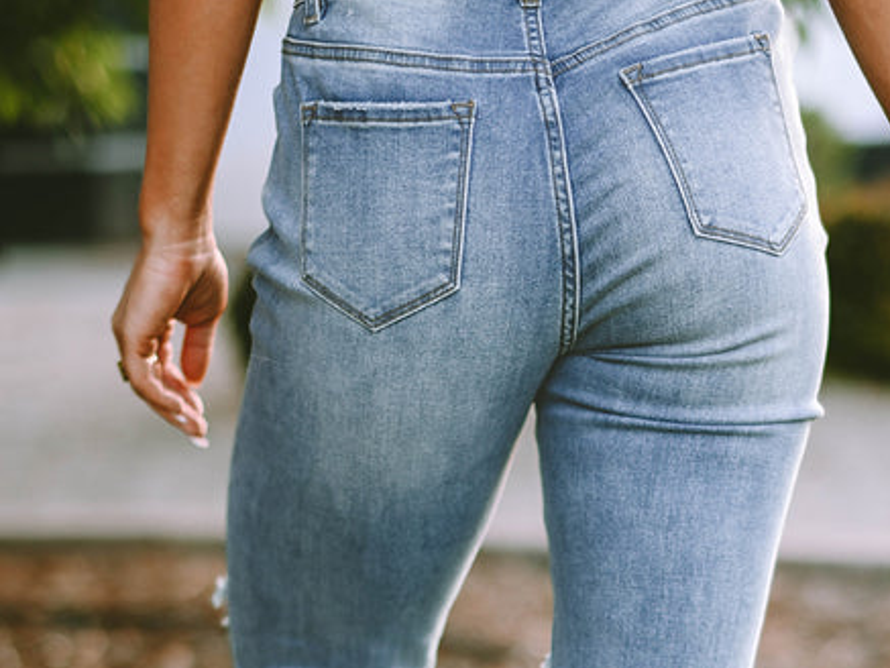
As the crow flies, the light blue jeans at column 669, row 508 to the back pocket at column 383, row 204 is twenty-eight centimetres.
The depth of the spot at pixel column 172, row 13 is one hundred eighty centimetres.
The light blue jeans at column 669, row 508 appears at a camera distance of one hundred eighty centimetres.
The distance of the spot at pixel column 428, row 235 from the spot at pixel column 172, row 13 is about twenty-four centimetres.
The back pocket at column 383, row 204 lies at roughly one hundred seventy-five centimetres from the camera.
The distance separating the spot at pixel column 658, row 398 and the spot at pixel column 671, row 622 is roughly fifteen centimetres.
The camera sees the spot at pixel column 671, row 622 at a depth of one hundred eighty-two centimetres.
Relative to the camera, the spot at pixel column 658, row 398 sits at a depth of one hundred eighty centimetres.
